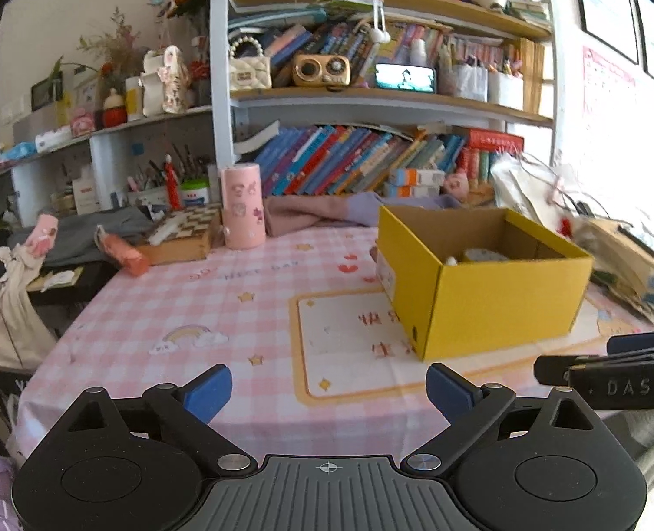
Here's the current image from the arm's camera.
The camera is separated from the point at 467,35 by 0.70 m.
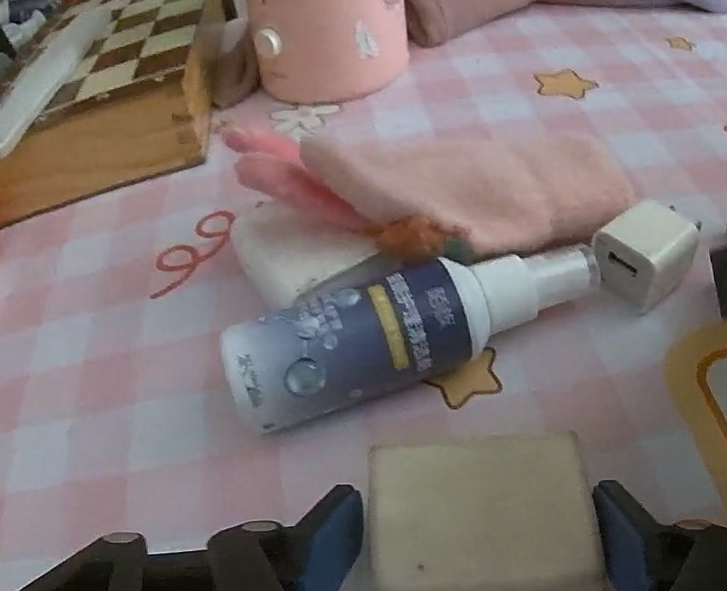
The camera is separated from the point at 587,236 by 0.21 m.
